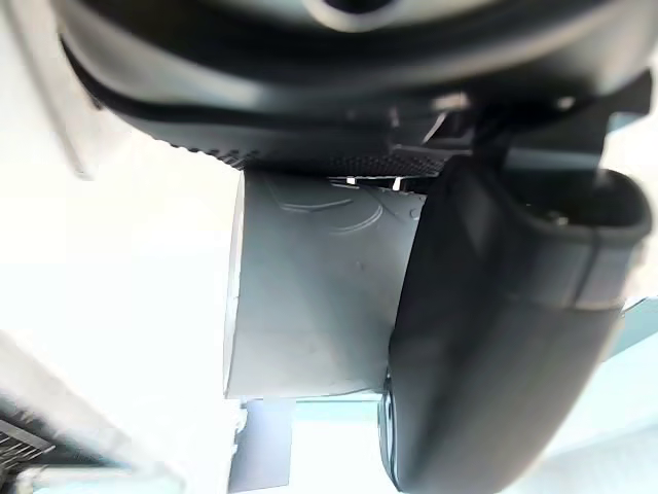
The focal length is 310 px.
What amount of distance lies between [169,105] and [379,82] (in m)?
0.04

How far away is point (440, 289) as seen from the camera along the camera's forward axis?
58 millimetres

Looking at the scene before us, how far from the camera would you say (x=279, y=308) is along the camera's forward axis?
0.07 metres

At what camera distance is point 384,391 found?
82 millimetres

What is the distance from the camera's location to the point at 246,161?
7.4 cm

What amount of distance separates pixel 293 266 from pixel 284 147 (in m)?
0.03

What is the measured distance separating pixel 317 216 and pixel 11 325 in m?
0.13

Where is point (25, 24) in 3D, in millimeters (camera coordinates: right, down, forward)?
(-109, -82, 99)

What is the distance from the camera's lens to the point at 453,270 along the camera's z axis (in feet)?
0.18

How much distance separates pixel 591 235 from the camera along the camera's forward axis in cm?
4.0

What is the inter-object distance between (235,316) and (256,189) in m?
0.03

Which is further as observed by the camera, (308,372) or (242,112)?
(308,372)

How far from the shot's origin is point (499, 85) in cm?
4.4

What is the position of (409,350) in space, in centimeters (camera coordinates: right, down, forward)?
(1.5, 2.0, 6.9)

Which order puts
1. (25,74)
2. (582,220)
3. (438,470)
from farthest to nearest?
(25,74)
(438,470)
(582,220)

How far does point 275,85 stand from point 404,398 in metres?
0.07

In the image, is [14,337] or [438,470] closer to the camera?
[438,470]

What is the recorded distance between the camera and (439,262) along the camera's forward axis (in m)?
0.06

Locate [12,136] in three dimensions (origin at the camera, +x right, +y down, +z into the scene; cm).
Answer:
(-11.3, -4.3, 10.2)

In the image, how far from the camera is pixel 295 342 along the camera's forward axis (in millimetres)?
76

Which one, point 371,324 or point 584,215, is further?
point 371,324

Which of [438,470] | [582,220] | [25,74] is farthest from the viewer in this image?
[25,74]

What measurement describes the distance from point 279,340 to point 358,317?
21 millimetres
